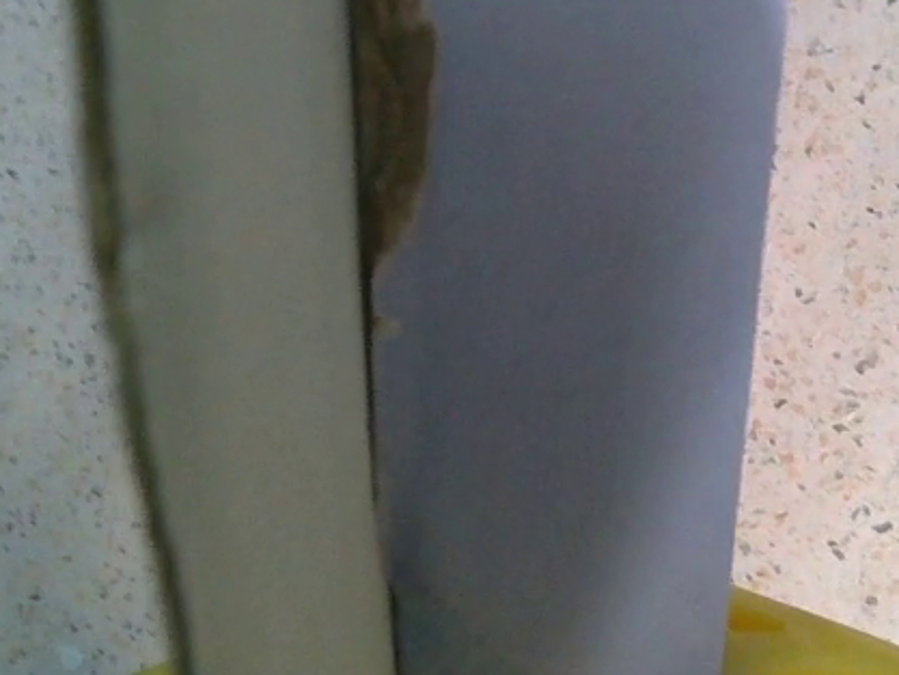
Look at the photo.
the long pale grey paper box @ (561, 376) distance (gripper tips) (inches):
2.0
